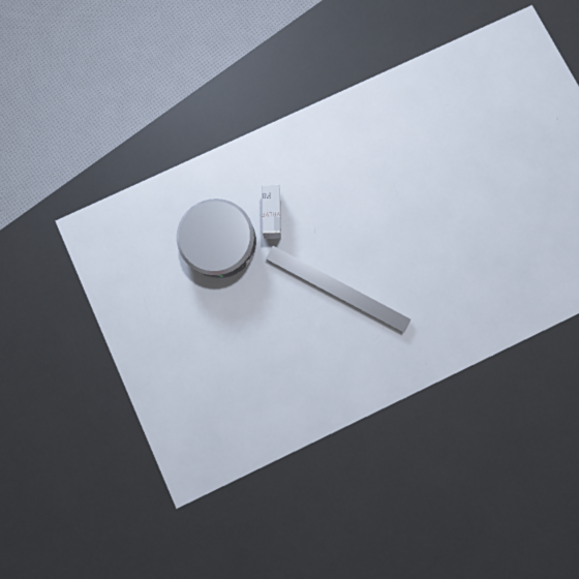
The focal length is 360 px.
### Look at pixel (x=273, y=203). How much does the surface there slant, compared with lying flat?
1°

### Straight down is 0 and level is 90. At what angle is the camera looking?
5°

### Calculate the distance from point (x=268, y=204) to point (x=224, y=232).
5.8 centimeters

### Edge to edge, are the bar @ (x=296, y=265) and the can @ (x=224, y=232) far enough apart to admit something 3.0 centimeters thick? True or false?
false

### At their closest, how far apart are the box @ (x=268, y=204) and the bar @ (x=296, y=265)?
1.0 centimeters

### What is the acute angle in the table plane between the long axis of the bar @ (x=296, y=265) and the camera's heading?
58°

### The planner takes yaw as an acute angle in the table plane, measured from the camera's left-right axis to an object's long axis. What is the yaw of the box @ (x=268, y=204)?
89°

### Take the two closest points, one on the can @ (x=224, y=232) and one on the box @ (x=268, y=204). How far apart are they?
0.9 centimeters

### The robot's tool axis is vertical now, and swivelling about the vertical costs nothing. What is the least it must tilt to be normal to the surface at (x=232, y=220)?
0°

